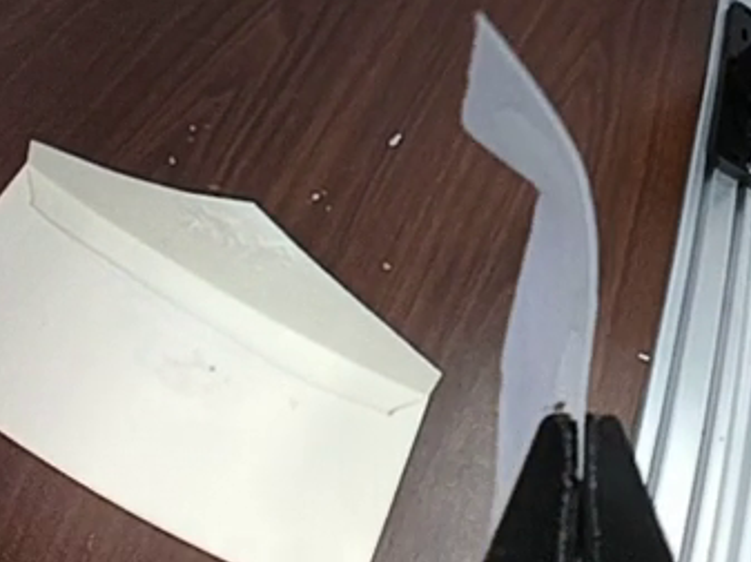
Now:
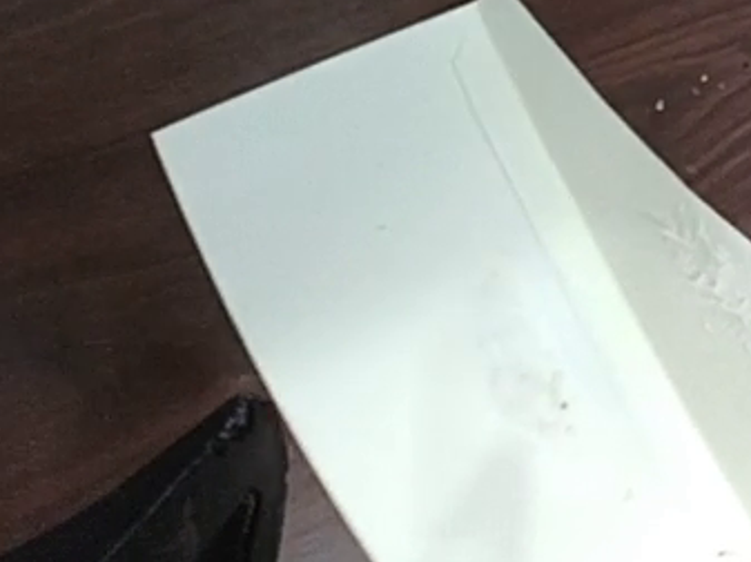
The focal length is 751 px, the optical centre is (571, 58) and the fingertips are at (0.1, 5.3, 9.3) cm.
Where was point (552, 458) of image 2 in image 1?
[228, 403]
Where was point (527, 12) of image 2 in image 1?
[59, 151]
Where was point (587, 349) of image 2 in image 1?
[205, 326]
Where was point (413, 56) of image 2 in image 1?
[8, 215]
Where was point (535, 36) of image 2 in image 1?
[72, 163]
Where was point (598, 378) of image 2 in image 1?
[223, 340]
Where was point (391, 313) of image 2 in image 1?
[78, 369]
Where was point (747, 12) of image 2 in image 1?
[205, 69]
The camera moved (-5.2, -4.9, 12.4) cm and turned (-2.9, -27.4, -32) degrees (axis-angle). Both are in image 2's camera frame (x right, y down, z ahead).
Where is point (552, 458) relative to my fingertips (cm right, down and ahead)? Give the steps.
In image 1: (228, 403)
Lens distortion: too large to triangulate
Estimated depth ~ 20.7 cm
Right of the camera ~ -0.6 cm
Down from the camera ~ 12.2 cm
Offset = (right, down, depth) - fingertips = (-0.6, 12.2, 20.7) - (0.1, 5.3, 9.3) = (-0.7, 6.9, 11.4) cm
Between the fingers? no
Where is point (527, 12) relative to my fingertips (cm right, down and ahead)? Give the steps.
In image 1: (59, 151)
Lens distortion: too large to triangulate
Estimated depth ~ 23.3 cm
Right of the camera = (x - centre x) * depth / focal length = (527 - 571) * 23.3 / 751 = -1.4 cm
Down from the camera = (y - centre y) * depth / focal length = (12 - 58) * 23.3 / 751 = -1.4 cm
Offset = (right, down, depth) - fingertips = (-1.4, -1.4, 23.3) - (0.1, 5.3, 9.3) = (-1.5, -6.7, 14.0) cm
Between the fingers? no
